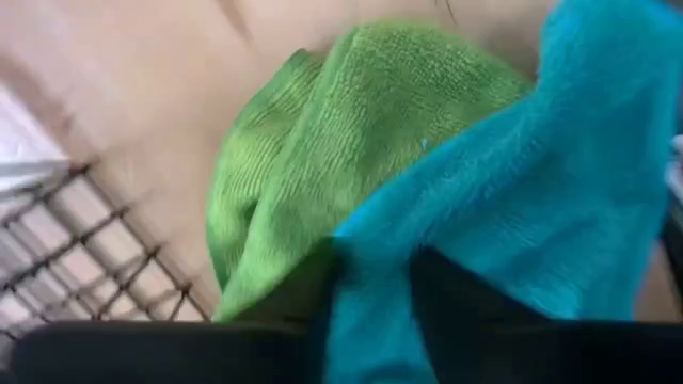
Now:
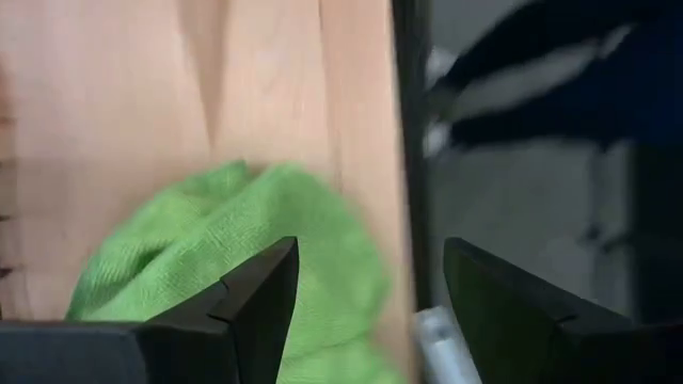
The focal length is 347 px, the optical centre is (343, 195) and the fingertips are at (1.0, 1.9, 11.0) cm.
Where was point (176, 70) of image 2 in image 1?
out of view
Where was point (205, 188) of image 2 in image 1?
[268, 108]
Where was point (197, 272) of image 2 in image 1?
[301, 218]
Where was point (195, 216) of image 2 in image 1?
[269, 154]
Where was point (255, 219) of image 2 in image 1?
[339, 136]
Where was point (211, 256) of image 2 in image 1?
[307, 199]
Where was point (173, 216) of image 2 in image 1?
[246, 164]
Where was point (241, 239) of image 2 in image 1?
[333, 169]
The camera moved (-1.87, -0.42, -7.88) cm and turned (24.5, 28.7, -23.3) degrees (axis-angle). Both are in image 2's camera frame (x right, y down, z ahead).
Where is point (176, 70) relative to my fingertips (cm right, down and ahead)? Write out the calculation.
Match in image 1: out of view, so can't triangulate
Depth ≈ 19.5 cm
Right of the camera = (x - centre x) × depth / focal length = (176 - 343) × 19.5 / 347 = -9.4 cm
Down from the camera = (y - centre y) × depth / focal length = (70 - 195) × 19.5 / 347 = -7.0 cm
From the fingertips = (right, down, depth) - fingertips = (-9.4, -7.0, 19.5) - (1.0, 1.9, 11.0) = (-10.4, -8.9, 8.5) cm
Between the fingers? no
